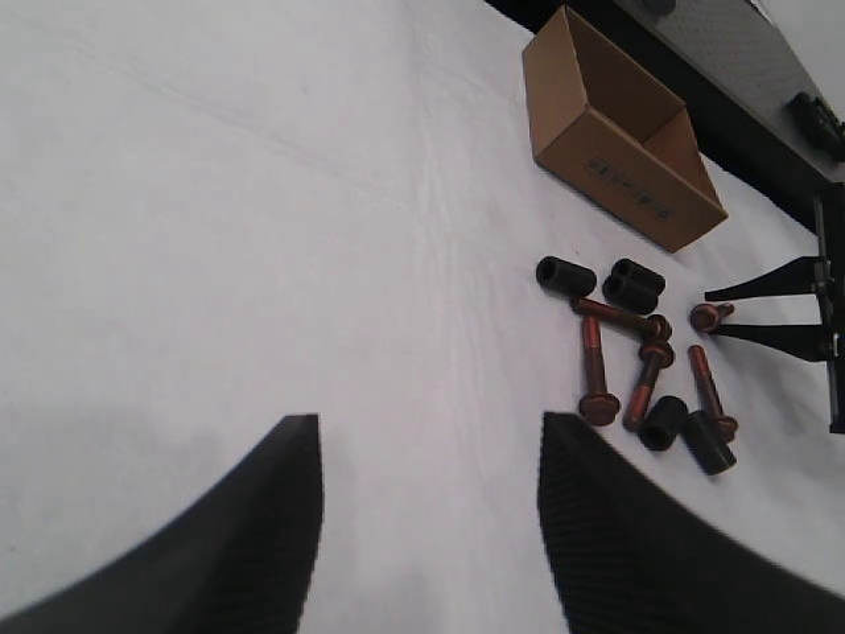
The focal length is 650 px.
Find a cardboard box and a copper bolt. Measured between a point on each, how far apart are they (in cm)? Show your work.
Cardboard box: pixel (611, 131), depth ≈ 43.2 cm
Copper bolt: pixel (708, 395), depth ≈ 41.1 cm
Gap across the image ≈ 17.9 cm
Depth gap = 43.2 - 41.1 = 2.1 cm
Total distance = sqrt(gap across the image^2 + depth gap^2) = sqrt(17.9^2 + 2.1^2) = 18.0 cm
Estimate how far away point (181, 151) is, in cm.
26.8
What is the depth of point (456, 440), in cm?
27.2
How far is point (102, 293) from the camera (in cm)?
21.4
